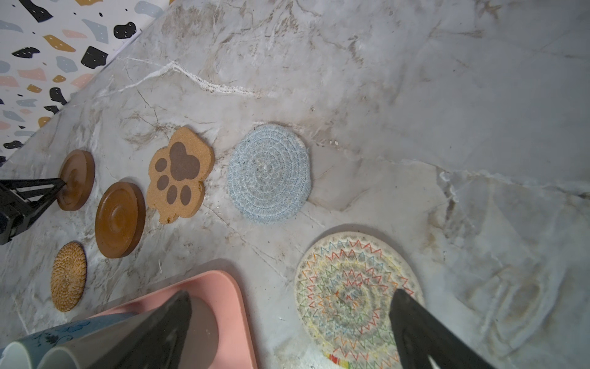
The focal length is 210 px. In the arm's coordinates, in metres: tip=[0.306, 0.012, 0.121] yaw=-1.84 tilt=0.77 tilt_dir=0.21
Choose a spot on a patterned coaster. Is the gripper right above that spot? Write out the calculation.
Patterned coaster: pixel (351, 297)
Spot straight below the gripper: (338, 266)
Offset right in the picture ~ 0.010 m
Offset up in the picture ~ -0.023 m
Picture right, in the arm's axes = (cos(yaw), sin(yaw)) = (cos(-1.84), sin(-1.84)) = (-0.266, -0.964)
Picture up, in the arm's axes = (-sin(yaw), cos(yaw)) = (0.964, -0.266)
Move = offset right * picture right + offset up * picture up = 0.010 * (-0.266, -0.964) + (-0.023) * (0.964, -0.266) = (-0.025, -0.004) m
New position = tip + move = (0.306, 0.012) + (-0.025, -0.004) = (0.281, 0.008) m
Distance to move = sqrt((-0.025)**2 + (-0.004)**2) = 0.025 m
Lined up (within 0.02 m)? 0.025 >= 0.02, so no
